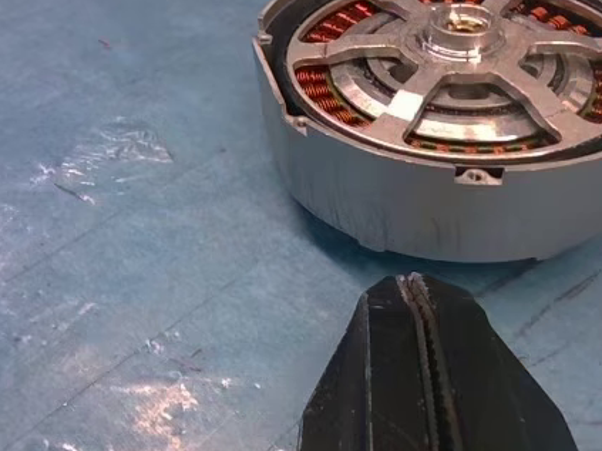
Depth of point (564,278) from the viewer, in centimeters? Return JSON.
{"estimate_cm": 11.8}
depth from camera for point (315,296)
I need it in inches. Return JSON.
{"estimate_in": 4.6}
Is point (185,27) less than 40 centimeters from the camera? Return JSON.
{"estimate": true}
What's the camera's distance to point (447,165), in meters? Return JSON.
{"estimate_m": 0.095}
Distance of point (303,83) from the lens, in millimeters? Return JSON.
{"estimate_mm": 124}
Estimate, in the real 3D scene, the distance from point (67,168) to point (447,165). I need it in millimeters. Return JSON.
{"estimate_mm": 102}
